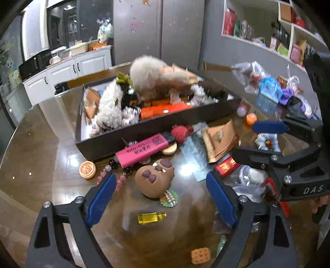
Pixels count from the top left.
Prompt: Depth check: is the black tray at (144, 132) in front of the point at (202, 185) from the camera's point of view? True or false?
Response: False.

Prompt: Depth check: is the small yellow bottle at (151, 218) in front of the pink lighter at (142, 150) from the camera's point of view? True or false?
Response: True.

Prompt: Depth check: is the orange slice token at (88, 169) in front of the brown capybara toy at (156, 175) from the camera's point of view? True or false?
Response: False.

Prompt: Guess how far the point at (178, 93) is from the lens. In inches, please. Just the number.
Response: 8.2

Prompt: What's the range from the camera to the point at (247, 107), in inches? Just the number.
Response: 11.1

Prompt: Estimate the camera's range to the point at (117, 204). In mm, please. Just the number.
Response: 123

